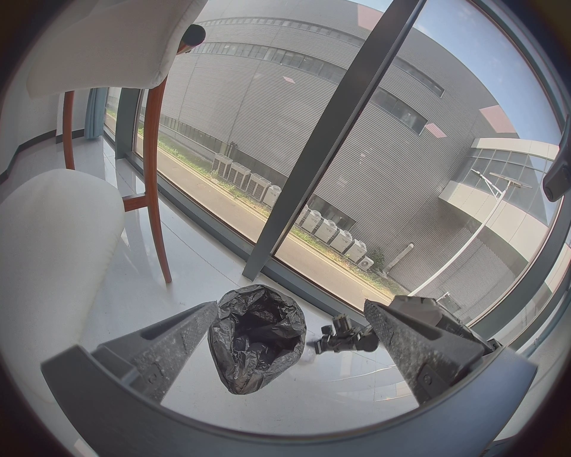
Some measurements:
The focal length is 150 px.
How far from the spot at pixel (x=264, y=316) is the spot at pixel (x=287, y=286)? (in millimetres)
301 millimetres
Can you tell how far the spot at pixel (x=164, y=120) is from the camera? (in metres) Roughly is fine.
0.67 metres
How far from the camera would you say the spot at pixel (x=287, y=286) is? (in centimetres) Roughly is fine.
72 centimetres
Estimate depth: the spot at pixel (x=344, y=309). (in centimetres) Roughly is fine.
70 centimetres
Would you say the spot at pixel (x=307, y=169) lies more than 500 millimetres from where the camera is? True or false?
false
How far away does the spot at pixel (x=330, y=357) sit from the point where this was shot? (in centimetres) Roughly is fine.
53 centimetres
